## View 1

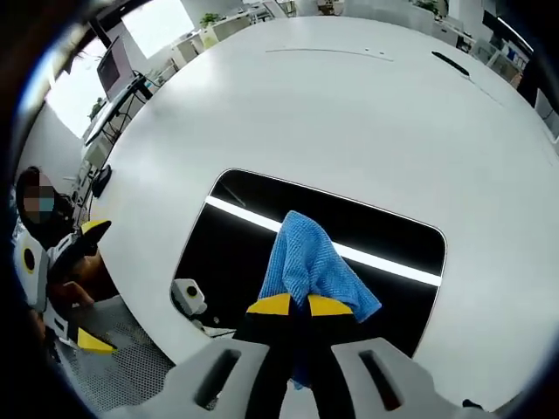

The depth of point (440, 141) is 15.4 centimeters.
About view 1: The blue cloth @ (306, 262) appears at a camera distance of 11.1 centimeters.
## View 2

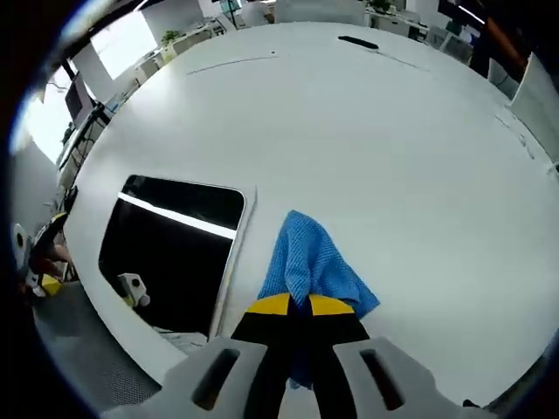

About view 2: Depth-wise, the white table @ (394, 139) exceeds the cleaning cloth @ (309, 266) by 5.4 centimeters.
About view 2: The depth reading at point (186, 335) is 10.6 centimeters.
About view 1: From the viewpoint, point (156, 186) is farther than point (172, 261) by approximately 5.1 centimeters.
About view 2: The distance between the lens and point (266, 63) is 27.4 centimeters.
